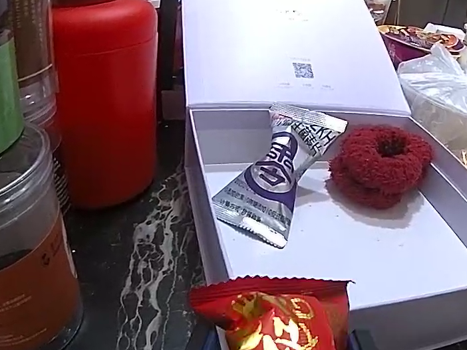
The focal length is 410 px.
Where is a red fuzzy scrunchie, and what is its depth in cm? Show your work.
Position in the image: (377, 164)
Edge pixels: (340, 147), (418, 184)
Apparent size = √((418 − 340)² + (184 − 147)²) = 86 px
Actual size ≈ 7.3 cm
Depth = focal length × actual size / apparent size = 410 × 7.3 / 86 = 34.8 cm
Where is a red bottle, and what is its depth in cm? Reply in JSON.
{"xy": [104, 44], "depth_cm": 22.1}
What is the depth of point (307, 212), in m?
0.33
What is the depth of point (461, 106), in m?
0.36
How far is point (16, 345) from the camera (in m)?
0.18
